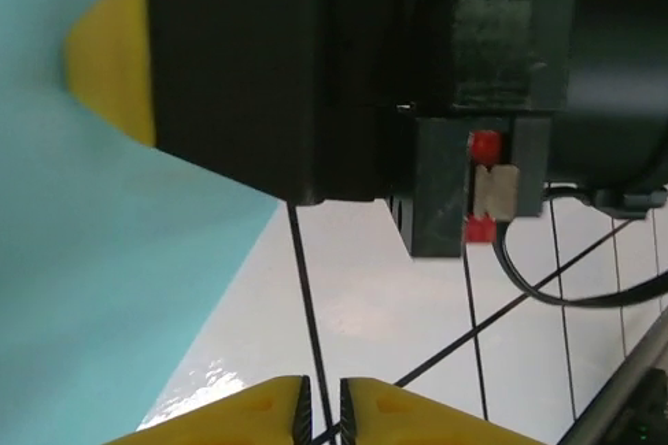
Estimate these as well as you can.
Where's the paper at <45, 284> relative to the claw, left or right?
Left

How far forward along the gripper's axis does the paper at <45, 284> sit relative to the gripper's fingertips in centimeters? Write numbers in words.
Four centimetres

